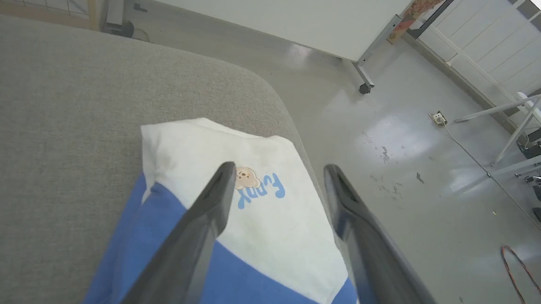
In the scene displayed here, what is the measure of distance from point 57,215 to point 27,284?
1.50 inches

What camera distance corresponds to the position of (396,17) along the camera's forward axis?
1.079 meters

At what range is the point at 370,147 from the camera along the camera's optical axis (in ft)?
3.440

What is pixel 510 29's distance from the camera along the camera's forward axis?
2.179 metres

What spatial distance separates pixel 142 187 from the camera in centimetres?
16.7

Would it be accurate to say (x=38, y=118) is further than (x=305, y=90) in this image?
No

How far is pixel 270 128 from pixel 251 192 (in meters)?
0.124

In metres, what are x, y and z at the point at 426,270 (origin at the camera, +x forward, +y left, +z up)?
(0.805, -0.557, -0.424)

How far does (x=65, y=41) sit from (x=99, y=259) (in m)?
0.217

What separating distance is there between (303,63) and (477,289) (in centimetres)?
123.8

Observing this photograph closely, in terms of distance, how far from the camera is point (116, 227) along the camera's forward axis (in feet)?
0.480

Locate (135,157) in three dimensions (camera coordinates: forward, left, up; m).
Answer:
(0.179, 0.106, -0.005)

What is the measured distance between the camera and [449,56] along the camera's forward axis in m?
2.580

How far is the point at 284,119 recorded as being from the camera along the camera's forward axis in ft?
1.042

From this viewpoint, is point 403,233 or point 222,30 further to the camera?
point 222,30

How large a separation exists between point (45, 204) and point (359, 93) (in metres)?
1.371

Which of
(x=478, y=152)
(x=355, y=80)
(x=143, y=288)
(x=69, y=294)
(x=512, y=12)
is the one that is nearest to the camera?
(x=143, y=288)

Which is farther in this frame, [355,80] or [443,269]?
[355,80]

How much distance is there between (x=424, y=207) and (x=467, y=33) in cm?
257.2

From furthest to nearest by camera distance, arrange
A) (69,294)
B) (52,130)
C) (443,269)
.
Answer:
(443,269) → (52,130) → (69,294)

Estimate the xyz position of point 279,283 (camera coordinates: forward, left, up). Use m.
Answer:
(0.150, -0.006, -0.086)

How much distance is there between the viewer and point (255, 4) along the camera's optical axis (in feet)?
2.865

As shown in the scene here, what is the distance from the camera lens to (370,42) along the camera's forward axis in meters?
1.180
